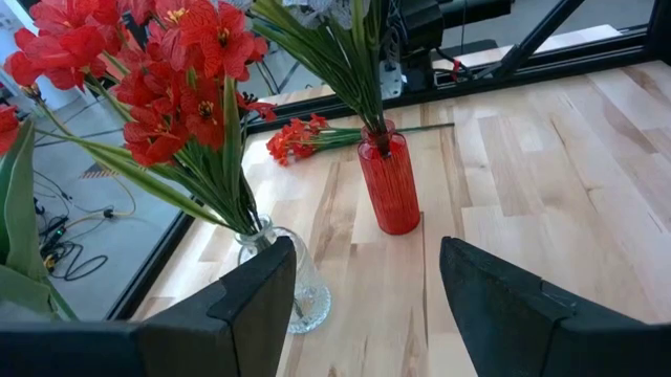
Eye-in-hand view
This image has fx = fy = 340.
Operator: Looking at a see-through print of this image from behind, is the red vase to the right or left of the red blossom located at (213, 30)?
Robot: left
Operator: If this shot were displayed mirrored, like a selfie preview, is the red blossom on the left or right of the red vase?
Robot: right
Operator: If a radar at the camera scanned the scene, which of the red vase or the red blossom would give the longer echo delay?
Robot: the red vase
